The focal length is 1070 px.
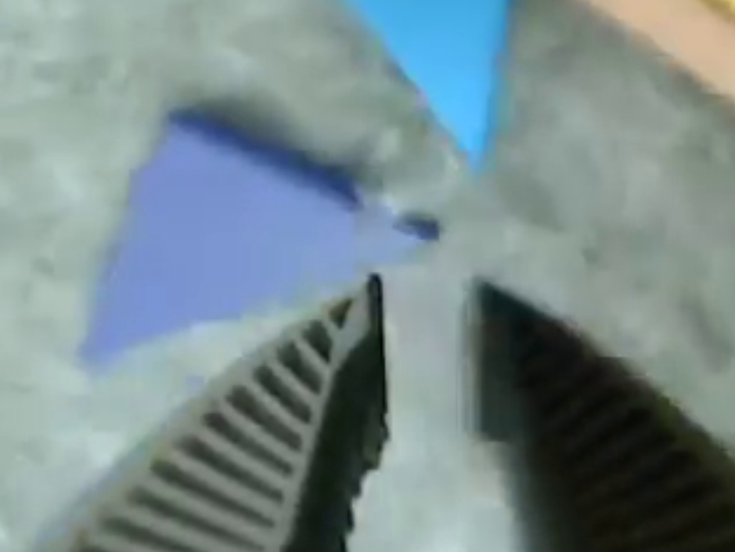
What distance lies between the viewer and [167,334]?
0.634 feet

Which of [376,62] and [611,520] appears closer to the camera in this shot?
[611,520]

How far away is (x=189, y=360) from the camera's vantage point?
0.196 metres

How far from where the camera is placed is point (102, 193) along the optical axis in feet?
0.614

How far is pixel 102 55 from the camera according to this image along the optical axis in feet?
0.584

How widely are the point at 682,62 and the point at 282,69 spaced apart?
6.4 centimetres

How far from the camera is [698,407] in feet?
0.612

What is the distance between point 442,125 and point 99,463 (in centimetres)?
9.2

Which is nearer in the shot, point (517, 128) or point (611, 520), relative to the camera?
point (611, 520)

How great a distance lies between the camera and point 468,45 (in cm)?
15.7

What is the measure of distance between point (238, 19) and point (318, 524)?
97 millimetres

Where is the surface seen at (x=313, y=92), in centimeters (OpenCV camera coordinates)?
(-0.9, -3.0, 17.4)

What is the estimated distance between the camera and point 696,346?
181mm

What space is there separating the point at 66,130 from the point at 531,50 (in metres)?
0.079

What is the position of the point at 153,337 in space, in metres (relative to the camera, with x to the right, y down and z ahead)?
(-0.037, 0.010, 0.194)

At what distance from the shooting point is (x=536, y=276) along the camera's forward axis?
18.0cm

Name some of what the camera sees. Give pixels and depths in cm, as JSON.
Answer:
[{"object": "light blue triangle", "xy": [426, 17], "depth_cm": 15.7}]
